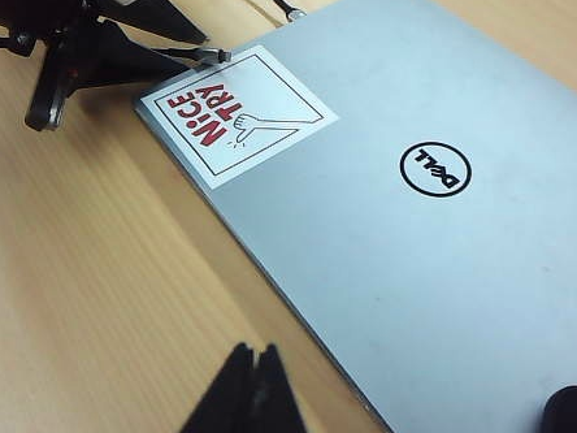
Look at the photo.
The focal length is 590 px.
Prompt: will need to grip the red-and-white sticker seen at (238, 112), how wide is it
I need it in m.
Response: Close to 0.089 meters.

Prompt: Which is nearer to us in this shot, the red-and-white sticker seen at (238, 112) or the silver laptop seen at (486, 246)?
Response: Going with the silver laptop.

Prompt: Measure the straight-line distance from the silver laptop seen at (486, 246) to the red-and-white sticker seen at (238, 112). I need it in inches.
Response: 6.5 inches

